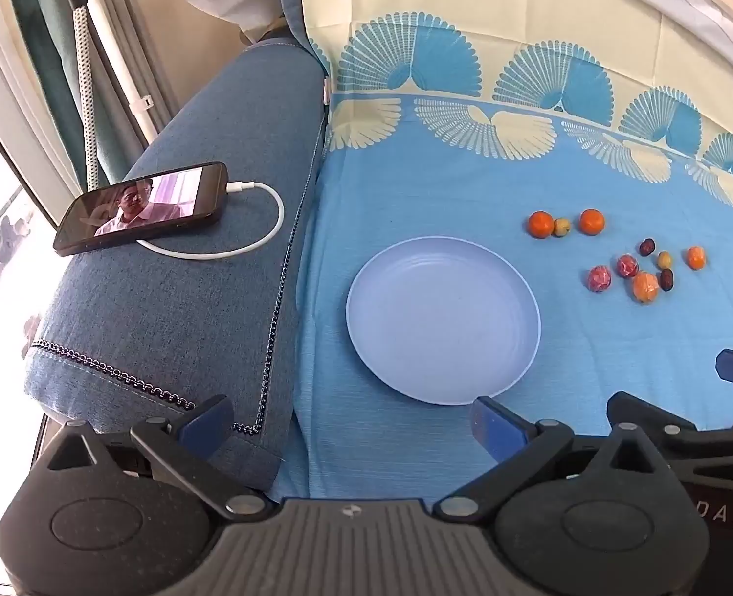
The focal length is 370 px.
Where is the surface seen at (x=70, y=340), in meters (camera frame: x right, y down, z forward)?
(-0.208, 0.028, 0.192)

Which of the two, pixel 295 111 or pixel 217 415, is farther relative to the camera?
pixel 295 111

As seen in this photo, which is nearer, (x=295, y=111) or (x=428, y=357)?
(x=428, y=357)

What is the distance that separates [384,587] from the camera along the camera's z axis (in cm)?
4.0

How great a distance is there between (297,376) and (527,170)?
0.483m

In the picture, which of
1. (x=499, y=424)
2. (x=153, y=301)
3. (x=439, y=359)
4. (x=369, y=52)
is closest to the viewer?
(x=499, y=424)

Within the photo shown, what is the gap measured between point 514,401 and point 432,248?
0.645 ft

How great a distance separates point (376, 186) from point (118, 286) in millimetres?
387

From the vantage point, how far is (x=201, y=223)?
25.5cm

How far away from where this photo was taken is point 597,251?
43.4cm

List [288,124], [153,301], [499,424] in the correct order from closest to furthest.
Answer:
[499,424]
[153,301]
[288,124]

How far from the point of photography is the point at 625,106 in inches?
21.70

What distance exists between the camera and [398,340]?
0.366m

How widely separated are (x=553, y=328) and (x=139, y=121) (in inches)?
33.57

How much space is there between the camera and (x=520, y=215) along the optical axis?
47.8 centimetres

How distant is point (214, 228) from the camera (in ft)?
0.893

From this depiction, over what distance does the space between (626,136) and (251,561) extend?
0.904 metres

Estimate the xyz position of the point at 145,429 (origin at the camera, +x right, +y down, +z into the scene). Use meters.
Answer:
(-0.060, 0.035, 0.081)

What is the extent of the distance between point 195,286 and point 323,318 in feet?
0.510

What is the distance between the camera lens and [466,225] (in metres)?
0.470

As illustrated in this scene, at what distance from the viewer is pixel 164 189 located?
26.8 cm

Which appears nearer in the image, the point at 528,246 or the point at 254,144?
the point at 254,144

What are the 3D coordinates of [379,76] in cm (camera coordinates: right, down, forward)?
(2.6, -40.6, 57.8)
